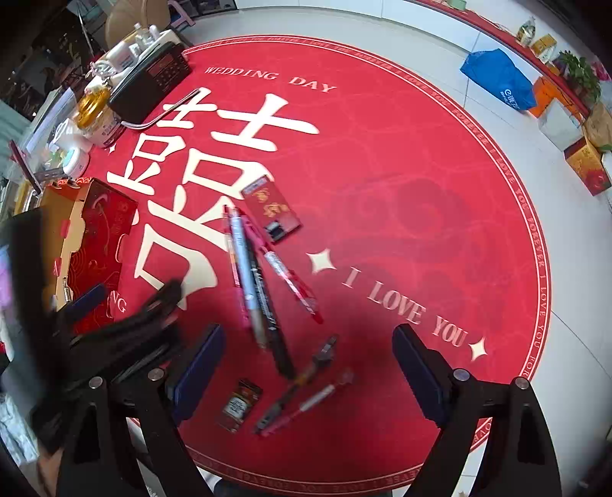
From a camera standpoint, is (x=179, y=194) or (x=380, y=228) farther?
(x=179, y=194)

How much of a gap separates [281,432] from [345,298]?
15.9 centimetres

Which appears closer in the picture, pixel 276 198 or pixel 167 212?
pixel 276 198

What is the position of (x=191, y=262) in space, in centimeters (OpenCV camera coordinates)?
(-12.8, 0.1, 23.5)

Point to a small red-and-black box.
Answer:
[240,405]

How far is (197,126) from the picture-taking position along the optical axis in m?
0.267

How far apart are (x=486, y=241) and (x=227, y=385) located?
32.0cm

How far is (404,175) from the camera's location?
227 mm

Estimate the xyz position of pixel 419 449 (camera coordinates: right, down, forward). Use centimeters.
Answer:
(12.3, 21.1, 17.9)

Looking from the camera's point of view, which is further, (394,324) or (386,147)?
(386,147)

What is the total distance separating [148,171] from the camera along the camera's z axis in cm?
26.5

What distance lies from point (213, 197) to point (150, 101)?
272 millimetres

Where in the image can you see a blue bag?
[501, 80]

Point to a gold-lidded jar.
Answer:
[95, 114]

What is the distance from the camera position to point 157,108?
0.291 metres

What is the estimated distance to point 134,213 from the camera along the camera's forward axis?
25.4cm

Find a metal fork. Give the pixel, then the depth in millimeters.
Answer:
[165,113], 277 millimeters

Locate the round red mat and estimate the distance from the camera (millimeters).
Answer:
(401, 184), 225 millimeters

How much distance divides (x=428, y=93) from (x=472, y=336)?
0.322m

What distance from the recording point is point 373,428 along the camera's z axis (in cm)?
19.0

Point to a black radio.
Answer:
(153, 82)

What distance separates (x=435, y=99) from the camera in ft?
0.787

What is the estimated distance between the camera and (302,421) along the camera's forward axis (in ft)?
0.652
